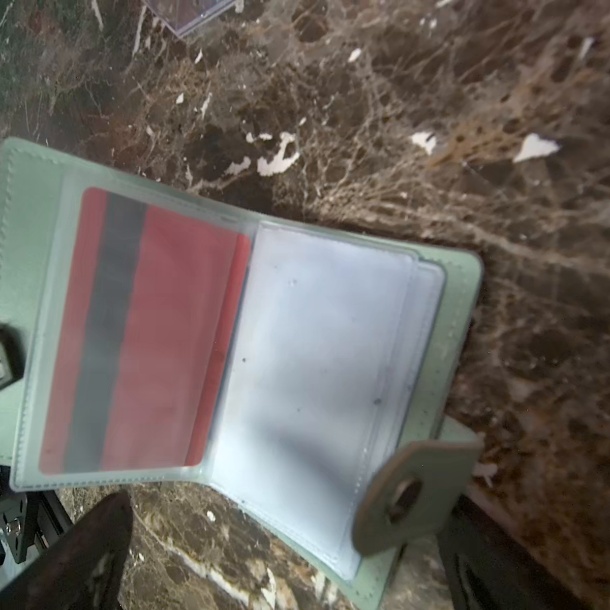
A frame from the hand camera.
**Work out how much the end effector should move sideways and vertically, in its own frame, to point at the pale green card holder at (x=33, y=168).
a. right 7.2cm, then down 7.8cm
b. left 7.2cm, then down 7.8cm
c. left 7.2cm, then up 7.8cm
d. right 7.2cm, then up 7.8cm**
c.

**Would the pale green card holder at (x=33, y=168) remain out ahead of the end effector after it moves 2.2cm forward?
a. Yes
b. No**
a.

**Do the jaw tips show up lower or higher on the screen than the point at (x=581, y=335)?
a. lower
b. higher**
a.

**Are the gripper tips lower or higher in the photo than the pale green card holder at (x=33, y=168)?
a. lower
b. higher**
a.

